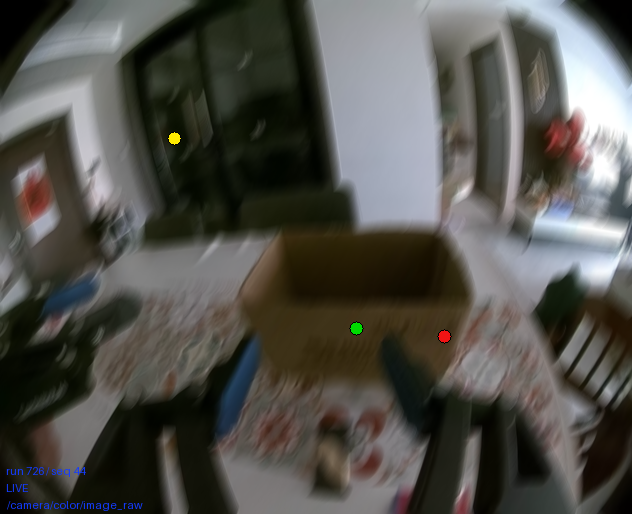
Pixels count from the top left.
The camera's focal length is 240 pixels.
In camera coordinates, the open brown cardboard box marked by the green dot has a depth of 218 mm.
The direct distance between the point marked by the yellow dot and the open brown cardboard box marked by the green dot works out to 1943 mm.
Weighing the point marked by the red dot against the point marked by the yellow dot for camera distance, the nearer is the point marked by the red dot.
